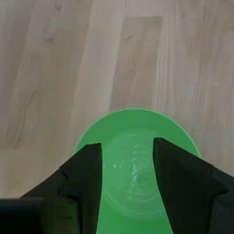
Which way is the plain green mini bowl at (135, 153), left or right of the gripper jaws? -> Right.
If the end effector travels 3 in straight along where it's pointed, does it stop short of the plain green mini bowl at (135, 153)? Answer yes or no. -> yes
